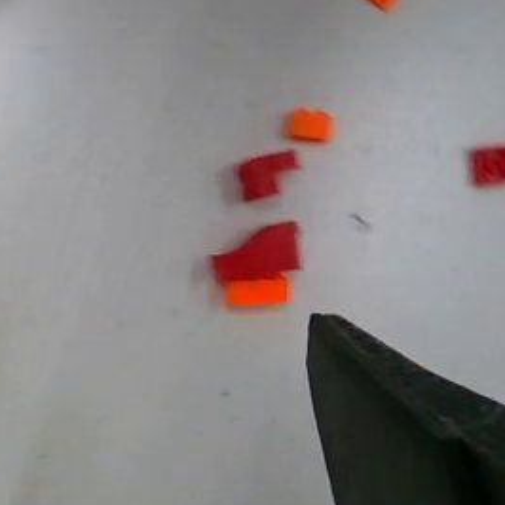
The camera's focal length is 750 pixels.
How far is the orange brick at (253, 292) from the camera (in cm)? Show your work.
Physical span: about 2.5 cm
Edge pixels: (226, 296), (290, 289)
Apparent span = sqrt((290 - 226)^2 + (296 - 289)^2) = 64 px
Distance from the camera = focal length * physical span / apparent span = 750 * 2.5 / 64 = 29.3 cm
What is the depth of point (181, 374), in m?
0.289
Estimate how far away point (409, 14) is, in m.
0.306
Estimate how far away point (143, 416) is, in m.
0.286
